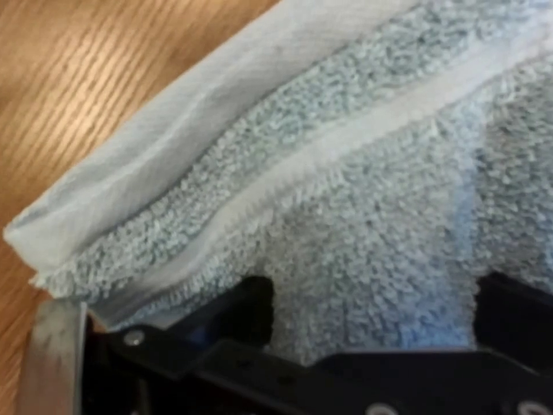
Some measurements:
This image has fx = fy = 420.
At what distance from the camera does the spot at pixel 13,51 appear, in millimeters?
Estimated at 129mm.
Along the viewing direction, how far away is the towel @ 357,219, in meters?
Depth: 0.134m.
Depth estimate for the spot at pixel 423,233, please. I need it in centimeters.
Somewhere near 13.5cm.
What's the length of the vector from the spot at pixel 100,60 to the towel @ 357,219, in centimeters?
About 9.2cm.
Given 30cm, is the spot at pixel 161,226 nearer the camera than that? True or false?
True.
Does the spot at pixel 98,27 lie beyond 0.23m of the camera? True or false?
False.
